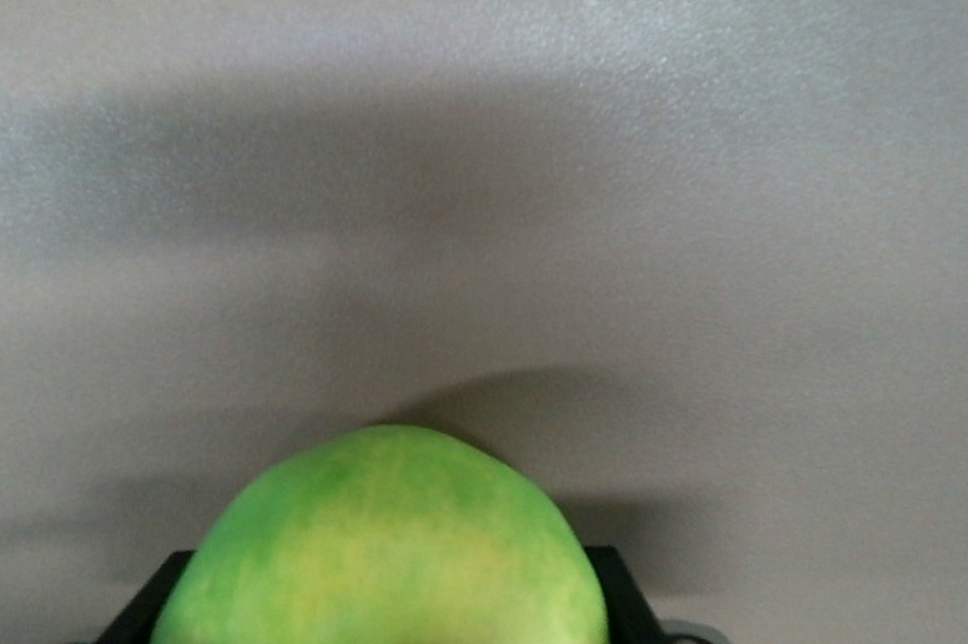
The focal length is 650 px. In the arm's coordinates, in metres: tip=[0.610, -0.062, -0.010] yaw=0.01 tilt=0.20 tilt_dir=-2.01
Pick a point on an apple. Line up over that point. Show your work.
Apple: pixel (374, 591)
Going straight down, the gripper lands at: (395, 561)
Offset right in the picture ~ 0.005 m (measured in the arm's xy plane; from this camera angle, the point appears left of the landing spot)
Offset up in the picture ~ 0.039 m (measured in the arm's xy plane; from this camera angle, the point appears below the landing spot)
Picture right, in the arm's axes = (cos(yaw), sin(yaw)) = (cos(0.01), sin(0.01)) = (1.000, 0.010)
Picture up, in the arm's axes = (-sin(yaw), cos(yaw)) = (-0.010, 1.000)
Move = offset right * picture right + offset up * picture up = 0.005 * (1.000, 0.010) + 0.039 * (-0.010, 1.000) = (0.005, 0.039) m
Goal = tip + move = (0.610, -0.062) + (0.005, 0.039) = (0.615, -0.023) m
Length of the move = sqrt(0.005**2 + 0.039**2) = 0.039 m
Lined up before the move (within 0.02 m)? 0.039 >= 0.02, so no
